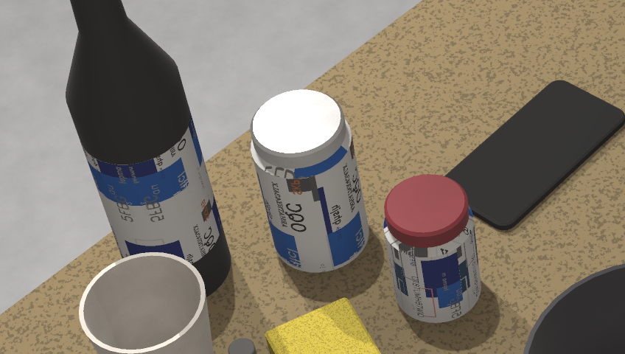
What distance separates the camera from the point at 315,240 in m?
1.14

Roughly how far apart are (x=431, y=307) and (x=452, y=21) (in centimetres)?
31.8

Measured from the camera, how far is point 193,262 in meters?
1.15

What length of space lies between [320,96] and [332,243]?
10.6cm

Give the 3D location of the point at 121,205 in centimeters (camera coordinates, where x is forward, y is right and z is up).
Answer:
(110.0, -12.8, -1.9)

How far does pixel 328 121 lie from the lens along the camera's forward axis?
110.2 cm

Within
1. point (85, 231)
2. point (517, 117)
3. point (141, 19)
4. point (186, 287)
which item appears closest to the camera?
point (186, 287)

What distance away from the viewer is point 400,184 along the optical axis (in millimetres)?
1092

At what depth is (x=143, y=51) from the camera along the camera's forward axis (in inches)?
40.72

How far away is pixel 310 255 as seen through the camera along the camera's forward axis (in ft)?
3.79

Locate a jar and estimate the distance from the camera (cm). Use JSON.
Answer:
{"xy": [309, 181], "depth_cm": 110.0}

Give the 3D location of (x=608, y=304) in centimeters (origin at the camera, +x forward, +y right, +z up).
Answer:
(103.9, 18.8, -8.1)

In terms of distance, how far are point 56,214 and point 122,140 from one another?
119.1 cm

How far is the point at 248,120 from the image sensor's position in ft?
7.50

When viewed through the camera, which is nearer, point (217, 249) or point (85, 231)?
point (217, 249)

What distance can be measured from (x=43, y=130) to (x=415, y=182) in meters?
1.32

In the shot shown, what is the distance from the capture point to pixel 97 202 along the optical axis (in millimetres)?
2221

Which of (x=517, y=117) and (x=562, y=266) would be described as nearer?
(x=562, y=266)
